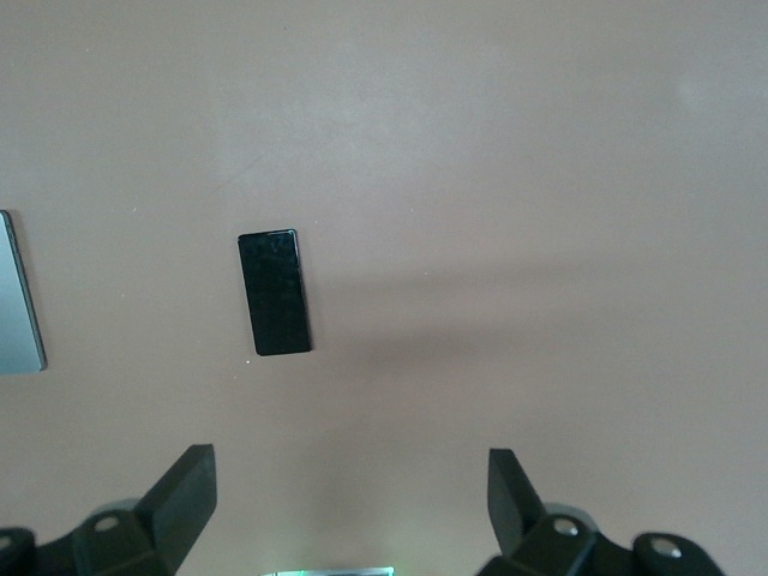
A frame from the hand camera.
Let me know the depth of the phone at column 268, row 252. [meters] 0.573
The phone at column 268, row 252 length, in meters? 0.155
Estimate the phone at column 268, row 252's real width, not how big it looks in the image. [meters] 0.071
